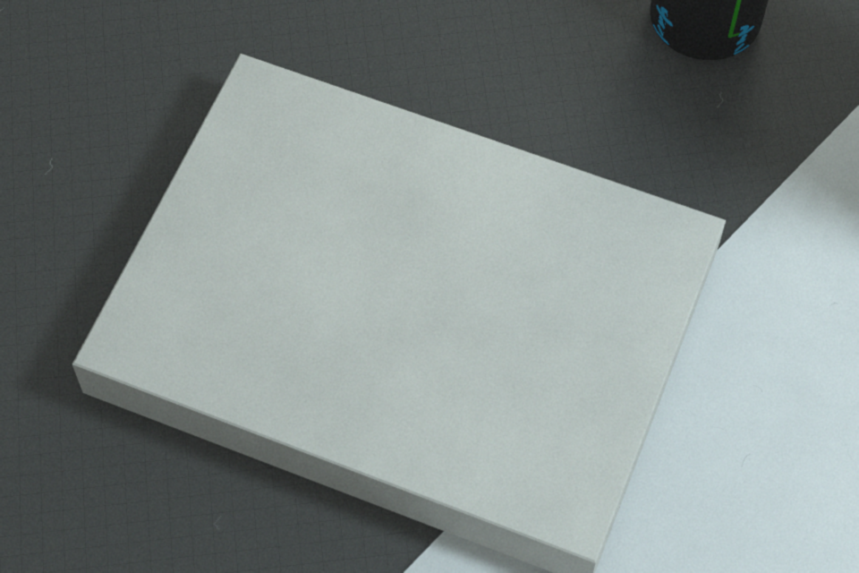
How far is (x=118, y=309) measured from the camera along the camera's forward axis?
2.600ft

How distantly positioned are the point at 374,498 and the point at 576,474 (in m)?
0.084

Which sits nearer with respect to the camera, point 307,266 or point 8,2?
point 307,266

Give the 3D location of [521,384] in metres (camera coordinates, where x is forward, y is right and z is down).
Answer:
(0.777, 0.038, 0.040)

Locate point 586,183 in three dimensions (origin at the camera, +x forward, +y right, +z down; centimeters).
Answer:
(82.1, 6.8, -4.4)

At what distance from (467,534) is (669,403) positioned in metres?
0.106

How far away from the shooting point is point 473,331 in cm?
78.8

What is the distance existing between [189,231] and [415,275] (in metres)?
0.099

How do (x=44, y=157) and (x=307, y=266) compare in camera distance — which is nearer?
(x=307, y=266)

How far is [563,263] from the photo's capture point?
2.635 ft

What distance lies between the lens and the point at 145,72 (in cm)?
88.5

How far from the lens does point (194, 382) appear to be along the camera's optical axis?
0.777 m

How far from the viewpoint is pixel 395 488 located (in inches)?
29.84

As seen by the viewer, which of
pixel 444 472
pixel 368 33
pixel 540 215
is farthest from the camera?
pixel 368 33

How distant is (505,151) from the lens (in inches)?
32.62

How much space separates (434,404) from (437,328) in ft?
0.113

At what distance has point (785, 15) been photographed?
2.958ft
